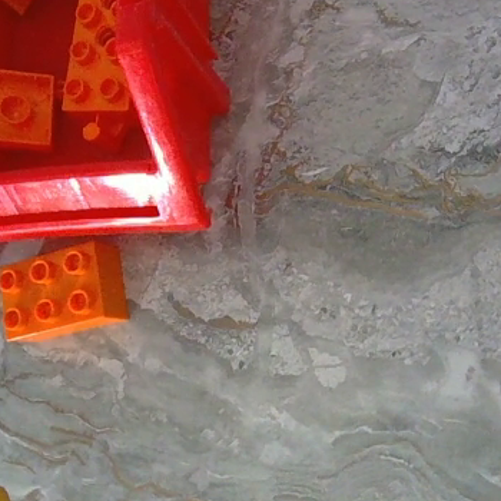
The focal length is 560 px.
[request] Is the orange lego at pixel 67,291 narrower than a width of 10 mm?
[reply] nope
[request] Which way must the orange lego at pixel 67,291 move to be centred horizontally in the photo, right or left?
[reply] right
